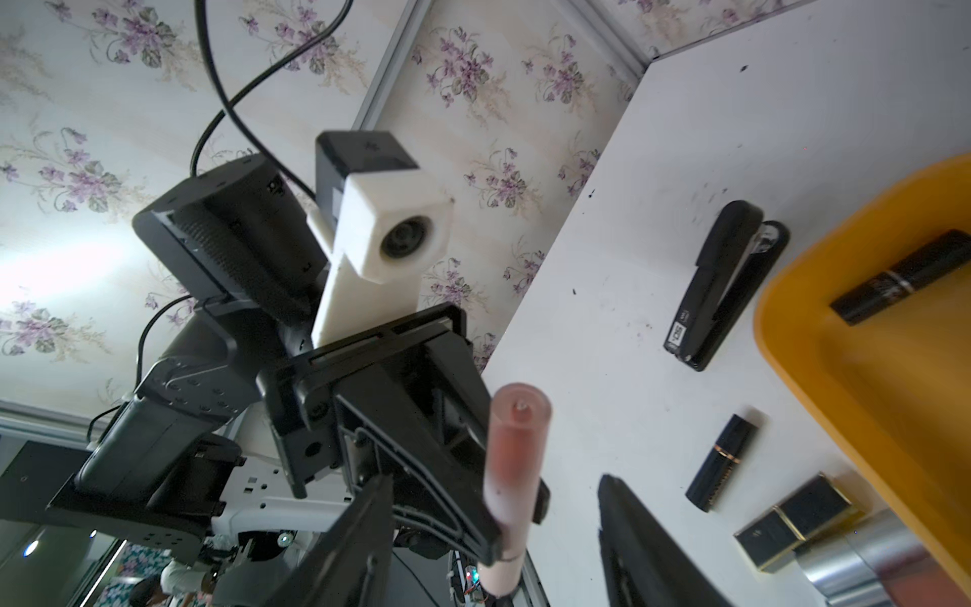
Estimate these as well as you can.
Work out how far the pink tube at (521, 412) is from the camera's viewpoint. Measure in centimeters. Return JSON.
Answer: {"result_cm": 9.7}
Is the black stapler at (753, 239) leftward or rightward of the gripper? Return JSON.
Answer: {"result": "right"}
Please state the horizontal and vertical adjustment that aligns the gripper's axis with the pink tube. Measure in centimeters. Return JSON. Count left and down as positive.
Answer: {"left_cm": -0.9, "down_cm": -1.8}
